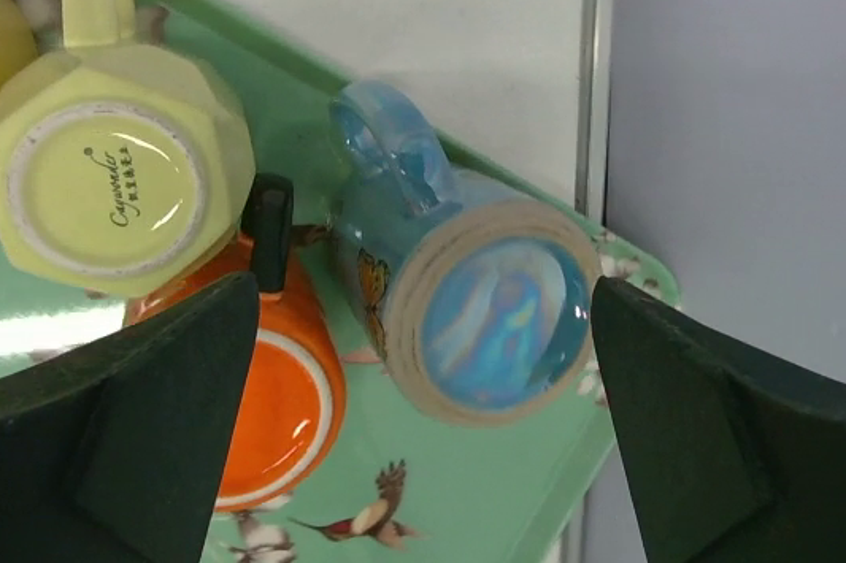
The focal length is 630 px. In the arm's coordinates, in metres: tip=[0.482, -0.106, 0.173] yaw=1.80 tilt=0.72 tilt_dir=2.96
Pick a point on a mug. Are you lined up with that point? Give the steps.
Mug: pixel (469, 278)
Going straight down, the gripper lands at: (318, 179)
Error right in the image ≈ 0.030 m
Error up in the image ≈ -0.015 m
Image right, in the arm's axes = (cos(yaw), sin(yaw)) = (cos(1.80), sin(1.80)) = (-0.227, 0.974)
Image up, in the arm's axes = (-sin(yaw), cos(yaw)) = (-0.974, -0.227)
Move = error right × image right + error up × image up = 0.030 × (-0.227, 0.974) + (-0.015) × (-0.974, -0.227) = (0.008, 0.033) m
New position = tip + move = (0.482, -0.106) + (0.008, 0.033) = (0.490, -0.073) m
Distance to move = √(0.008² + 0.033²) = 0.034 m
Lined up (within 0.02 m)? 0.034 ≥ 0.02, so no
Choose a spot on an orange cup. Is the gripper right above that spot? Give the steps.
Orange cup: pixel (289, 417)
Going straight down, the gripper lands at: (318, 179)
Error right in the image ≈ -0.026 m
Error up in the image ≈ -0.072 m
Image right, in the arm's axes = (cos(yaw), sin(yaw)) = (cos(1.80), sin(1.80)) = (-0.227, 0.974)
Image up, in the arm's axes = (-sin(yaw), cos(yaw)) = (-0.974, -0.227)
Move = error right × image right + error up × image up = -0.026 × (-0.227, 0.974) + (-0.072) × (-0.974, -0.227) = (0.076, -0.009) m
New position = tip + move = (0.482, -0.106) + (0.076, -0.009) = (0.558, -0.115) m
Distance to move = √(0.076² + (-0.009)²) = 0.077 m
Lined up (within 0.02 m)? 0.077 ≥ 0.02, so no
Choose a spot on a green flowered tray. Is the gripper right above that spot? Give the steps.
Green flowered tray: pixel (483, 500)
Going straight down, the gripper lands at: (318, 179)
Error right in the image ≈ 0.092 m
Error up in the image ≈ -0.201 m
Image right, in the arm's axes = (cos(yaw), sin(yaw)) = (cos(1.80), sin(1.80)) = (-0.227, 0.974)
Image up, in the arm's axes = (-sin(yaw), cos(yaw)) = (-0.974, -0.227)
Move = error right × image right + error up × image up = 0.092 × (-0.227, 0.974) + (-0.201) × (-0.974, -0.227) = (0.175, 0.135) m
New position = tip + move = (0.482, -0.106) + (0.175, 0.135) = (0.657, 0.029) m
Distance to move = √(0.175² + 0.135²) = 0.221 m
Lined up (within 0.02 m)? 0.221 ≥ 0.02, so no
